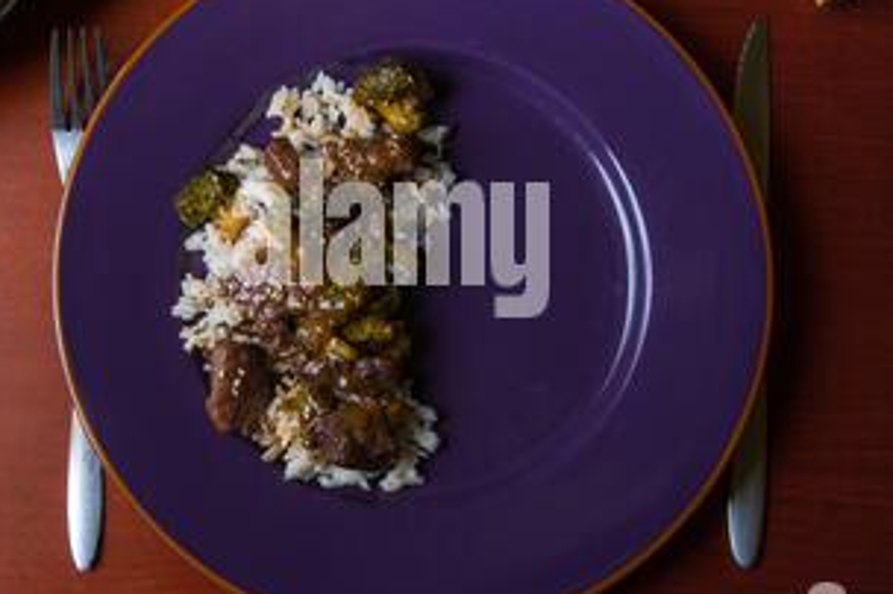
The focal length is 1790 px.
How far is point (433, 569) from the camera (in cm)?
70.2
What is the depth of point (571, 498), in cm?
70.8
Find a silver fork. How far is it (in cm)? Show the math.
Position in the image: (69, 130)
Edges: (74, 30), (86, 566)
Size in the image = sqrt((86 - 74)**2 + (566 - 30)**2) = 536 px
Physical size ~ 21.8 cm
Distance from the camera = focal length * physical size / size in the image = 1790 * 21.8 / 536 = 72.8 cm
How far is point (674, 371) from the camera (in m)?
0.713
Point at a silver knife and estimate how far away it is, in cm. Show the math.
Position in the image: (756, 424)
Edges: (744, 566), (762, 19)
Size in the image = sqrt((762 - 744)**2 + (566 - 19)**2) = 547 px
Physical size ~ 21.9 cm
Distance from the camera = focal length * physical size / size in the image = 1790 * 21.9 / 547 = 71.7 cm
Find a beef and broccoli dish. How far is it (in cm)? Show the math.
Position in the image: (321, 324)
Edges: (306, 480), (321, 74)
Size in the image = sqrt((321 - 306)**2 + (480 - 74)**2) = 406 px
Physical size ~ 16.1 cm
Distance from the camera = focal length * physical size / size in the image = 1790 * 16.1 / 406 = 71.0 cm
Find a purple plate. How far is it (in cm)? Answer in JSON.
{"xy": [497, 389], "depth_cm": 72.3}
